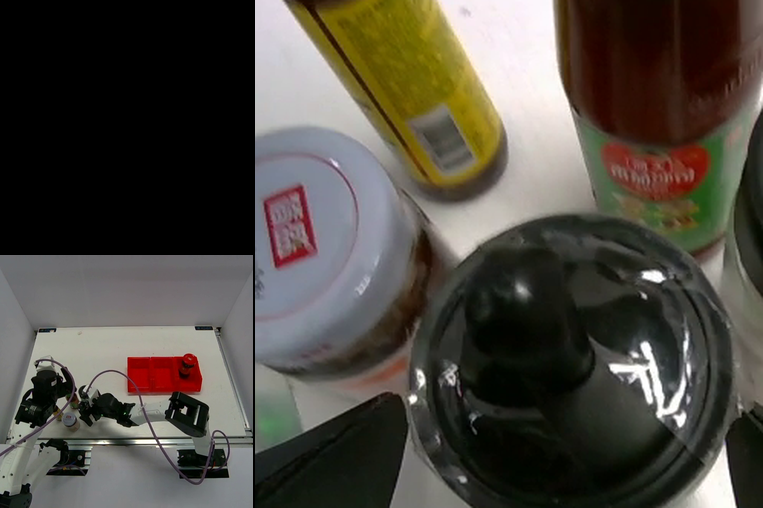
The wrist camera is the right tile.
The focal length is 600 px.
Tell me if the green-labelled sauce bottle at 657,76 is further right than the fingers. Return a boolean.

True

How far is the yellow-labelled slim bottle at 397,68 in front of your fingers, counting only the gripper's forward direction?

I'd say 9.2 centimeters.

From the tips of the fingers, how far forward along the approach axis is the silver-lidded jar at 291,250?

Roughly 2.3 centimeters.

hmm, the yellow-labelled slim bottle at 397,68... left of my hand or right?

Looks like left.

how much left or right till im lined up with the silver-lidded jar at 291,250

Probably 6.4 centimeters left.

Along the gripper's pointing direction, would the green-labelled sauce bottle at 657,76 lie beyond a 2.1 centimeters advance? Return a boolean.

True

